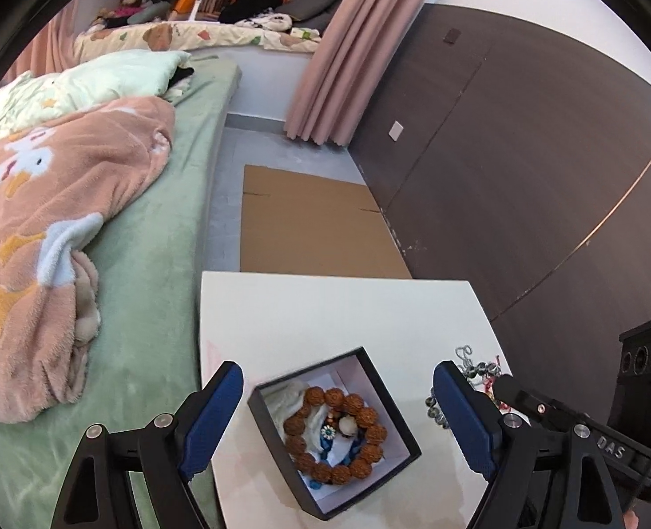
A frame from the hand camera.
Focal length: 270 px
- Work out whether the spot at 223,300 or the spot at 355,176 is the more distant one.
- the spot at 355,176
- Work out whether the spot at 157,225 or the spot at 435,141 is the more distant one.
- the spot at 435,141
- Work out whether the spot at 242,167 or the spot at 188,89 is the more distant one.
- the spot at 242,167
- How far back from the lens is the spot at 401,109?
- 120.2 centimeters
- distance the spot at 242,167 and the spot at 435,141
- 87.7 centimeters
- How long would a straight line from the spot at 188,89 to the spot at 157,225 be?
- 58.7 centimeters
